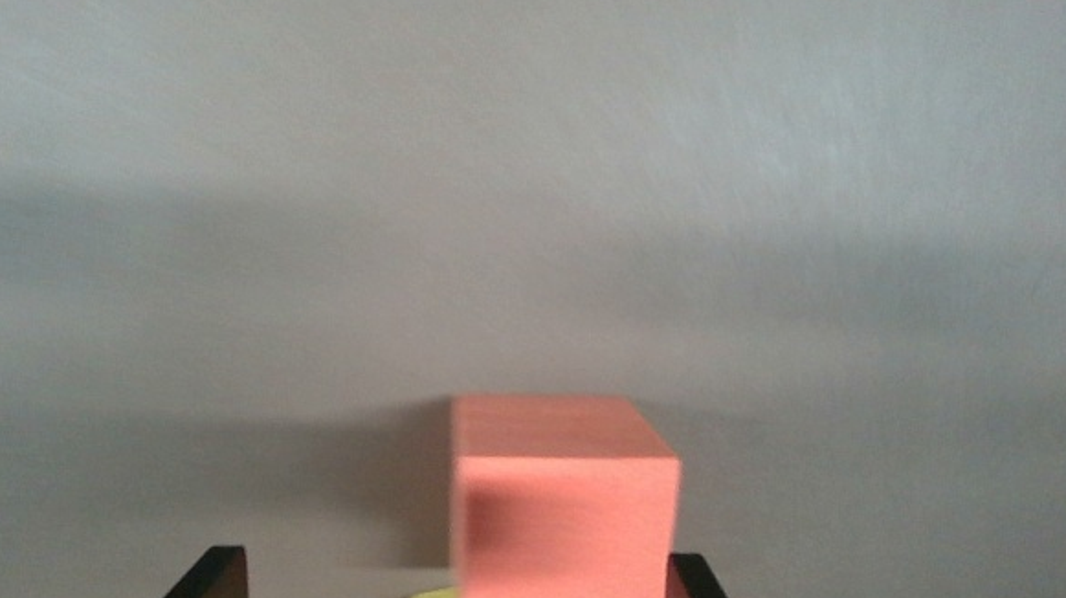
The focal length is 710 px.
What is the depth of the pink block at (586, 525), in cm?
19.0
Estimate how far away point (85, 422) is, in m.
0.24
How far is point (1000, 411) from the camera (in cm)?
26.3
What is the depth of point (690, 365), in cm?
24.9
